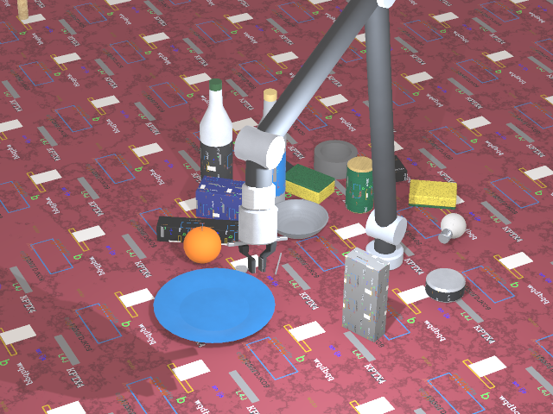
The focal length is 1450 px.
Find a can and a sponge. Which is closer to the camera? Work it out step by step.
Can: pixel (445, 285), depth ≈ 310.0 cm
Sponge: pixel (308, 184), depth ≈ 341.1 cm
Depths: 310.0 < 341.1
Closer: can
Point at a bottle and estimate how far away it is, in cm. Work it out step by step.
Pixel: (216, 136)
Endpoints: (200, 130), (232, 130)
Size in the image = 232 − 200 = 32 px
Real size ≈ 7.3 cm
Depth = focal length × real size / size in the image = 1450 × 7.3 / 32 = 330.8 cm
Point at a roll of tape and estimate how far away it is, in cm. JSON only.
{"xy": [333, 158], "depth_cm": 357.3}
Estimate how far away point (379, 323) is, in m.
2.977
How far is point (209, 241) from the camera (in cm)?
316.9
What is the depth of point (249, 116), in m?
3.741
